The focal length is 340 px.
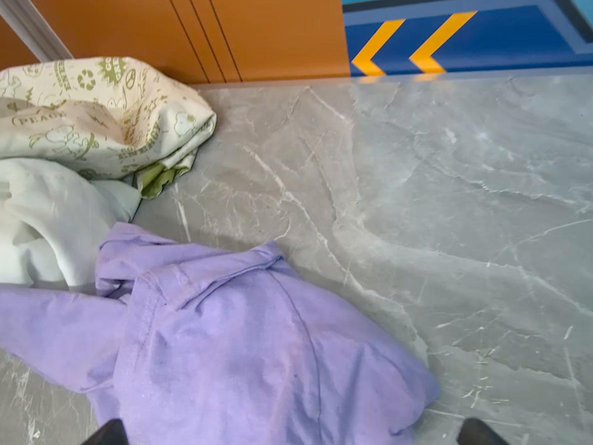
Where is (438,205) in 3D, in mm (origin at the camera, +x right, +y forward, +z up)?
(143, 341, 16)

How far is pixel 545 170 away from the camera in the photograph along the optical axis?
1.087 feet

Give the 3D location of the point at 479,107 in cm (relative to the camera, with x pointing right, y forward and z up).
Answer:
(21.4, 40.3, 12.4)

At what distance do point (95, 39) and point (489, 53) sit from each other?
2.274ft

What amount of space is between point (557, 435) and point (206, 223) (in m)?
0.37

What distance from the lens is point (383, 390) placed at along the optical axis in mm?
226

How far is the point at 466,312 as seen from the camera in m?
0.28

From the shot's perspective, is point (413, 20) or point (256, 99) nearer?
point (413, 20)

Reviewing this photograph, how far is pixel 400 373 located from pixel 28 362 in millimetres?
332

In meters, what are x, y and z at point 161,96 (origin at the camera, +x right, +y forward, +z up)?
(-0.188, 0.476, 0.162)

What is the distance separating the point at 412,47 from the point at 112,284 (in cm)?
46.6

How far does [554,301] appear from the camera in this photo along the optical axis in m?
0.26

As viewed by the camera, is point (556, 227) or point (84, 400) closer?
point (556, 227)

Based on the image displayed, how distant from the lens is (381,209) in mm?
357

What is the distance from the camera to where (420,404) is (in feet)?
0.72

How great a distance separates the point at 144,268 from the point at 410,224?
0.835 feet

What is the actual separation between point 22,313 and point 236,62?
47.3 centimetres

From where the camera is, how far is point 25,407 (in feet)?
1.09

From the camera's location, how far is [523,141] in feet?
1.17

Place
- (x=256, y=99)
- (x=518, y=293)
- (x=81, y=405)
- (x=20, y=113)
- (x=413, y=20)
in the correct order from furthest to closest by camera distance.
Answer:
(x=256, y=99), (x=413, y=20), (x=20, y=113), (x=81, y=405), (x=518, y=293)

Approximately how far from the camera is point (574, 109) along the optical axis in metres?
0.37

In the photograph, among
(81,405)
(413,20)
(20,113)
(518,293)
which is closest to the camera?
(518,293)
